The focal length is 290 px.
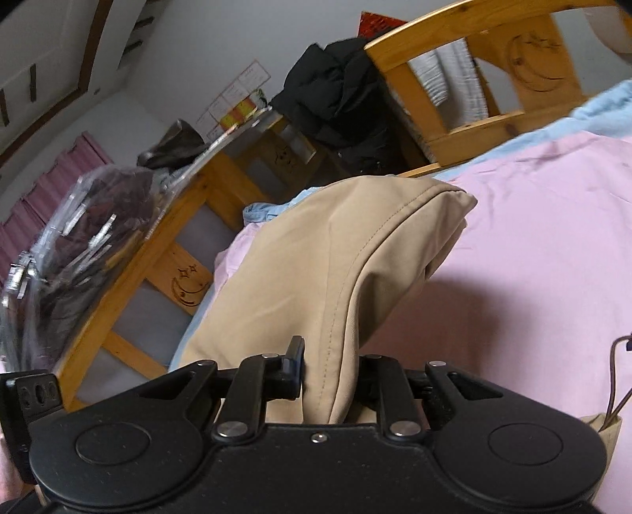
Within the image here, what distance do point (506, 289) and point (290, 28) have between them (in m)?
2.36

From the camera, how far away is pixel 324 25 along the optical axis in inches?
61.98

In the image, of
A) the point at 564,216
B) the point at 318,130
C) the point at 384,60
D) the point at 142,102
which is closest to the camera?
the point at 564,216

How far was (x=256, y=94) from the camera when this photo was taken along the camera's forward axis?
7.446 feet

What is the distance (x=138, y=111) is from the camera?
8.882ft

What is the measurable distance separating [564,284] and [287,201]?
82.8 cm

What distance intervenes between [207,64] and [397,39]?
2.64 m

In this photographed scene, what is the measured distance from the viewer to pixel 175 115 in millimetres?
2752

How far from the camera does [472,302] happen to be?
10.66 inches

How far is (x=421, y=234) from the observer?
0.11m

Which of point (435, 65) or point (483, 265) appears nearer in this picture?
point (483, 265)

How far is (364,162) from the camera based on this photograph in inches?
32.00

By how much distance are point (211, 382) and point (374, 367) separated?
5.3cm

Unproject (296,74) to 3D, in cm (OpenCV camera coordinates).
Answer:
(-7.4, -59.6, 75.1)

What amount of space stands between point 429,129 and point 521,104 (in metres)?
0.17

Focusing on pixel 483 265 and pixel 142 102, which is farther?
pixel 142 102

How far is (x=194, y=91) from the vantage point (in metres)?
2.40

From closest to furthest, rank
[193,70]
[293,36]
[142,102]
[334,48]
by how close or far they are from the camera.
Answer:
[334,48] → [293,36] → [193,70] → [142,102]

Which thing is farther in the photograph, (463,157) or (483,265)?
(463,157)

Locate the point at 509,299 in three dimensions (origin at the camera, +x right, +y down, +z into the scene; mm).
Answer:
(183, 28, 243)

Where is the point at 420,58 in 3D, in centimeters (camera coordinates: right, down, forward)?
(28.1, -59.2, 63.3)

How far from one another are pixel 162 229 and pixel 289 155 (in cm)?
52.8

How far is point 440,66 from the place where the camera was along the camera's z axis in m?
0.63
